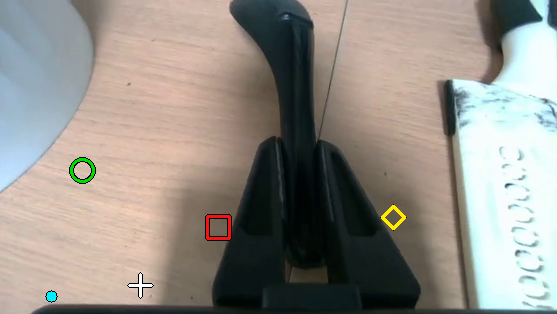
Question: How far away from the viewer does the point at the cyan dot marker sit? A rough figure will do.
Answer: It's about 5 inches away.

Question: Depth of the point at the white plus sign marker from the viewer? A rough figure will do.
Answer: Depth: 5 inches.

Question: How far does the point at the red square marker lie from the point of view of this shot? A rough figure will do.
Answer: The camera is 6 inches from the point at the red square marker.

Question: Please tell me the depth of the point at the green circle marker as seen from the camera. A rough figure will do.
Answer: It's roughly 6 inches from the lens.

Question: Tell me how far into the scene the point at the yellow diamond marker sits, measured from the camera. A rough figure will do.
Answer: Roughly 6 inches from the viewpoint.

